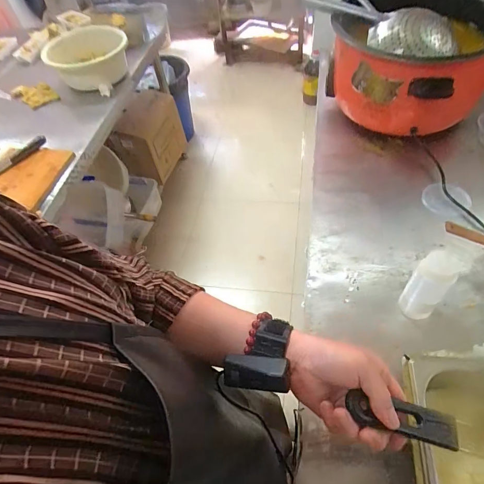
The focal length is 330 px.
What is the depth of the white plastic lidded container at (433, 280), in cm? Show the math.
Edges: (453, 251), (405, 316)
Real size ≈ 15.6 cm
Size in pixels = sqrt((453 - 405)^2 + (316 - 251)^2) = 81 px
Depth = focal length * real size / size in pixels = 330 * 15.6 / 81 = 63.6 cm
